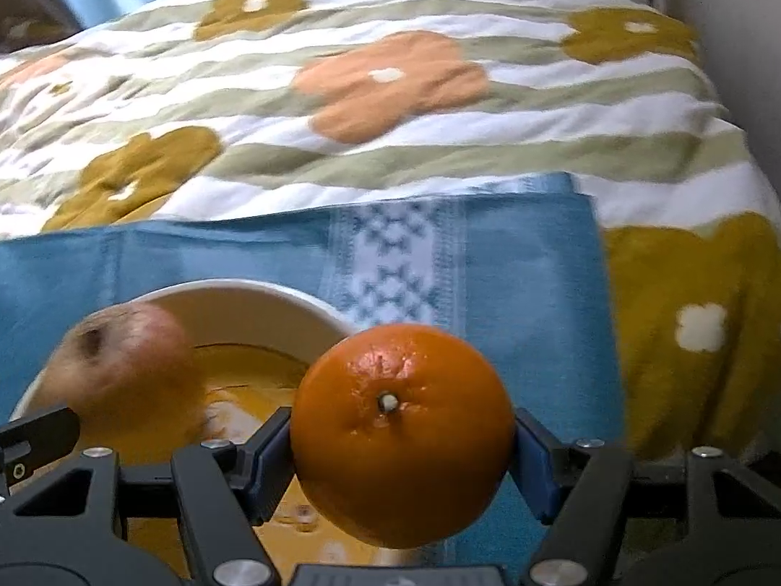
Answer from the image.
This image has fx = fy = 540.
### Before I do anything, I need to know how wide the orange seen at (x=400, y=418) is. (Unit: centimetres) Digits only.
5.2

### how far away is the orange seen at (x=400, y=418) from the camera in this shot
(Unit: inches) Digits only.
4.5

